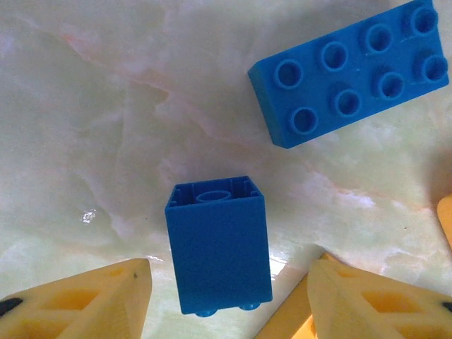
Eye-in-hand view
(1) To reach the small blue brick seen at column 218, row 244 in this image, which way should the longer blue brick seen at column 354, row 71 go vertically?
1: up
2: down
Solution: 2
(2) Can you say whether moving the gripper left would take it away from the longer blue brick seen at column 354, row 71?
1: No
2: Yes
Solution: 2
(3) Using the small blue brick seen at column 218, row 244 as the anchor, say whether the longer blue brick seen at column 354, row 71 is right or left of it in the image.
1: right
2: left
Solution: 1
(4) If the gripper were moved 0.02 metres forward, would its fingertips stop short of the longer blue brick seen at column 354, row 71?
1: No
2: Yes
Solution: 2
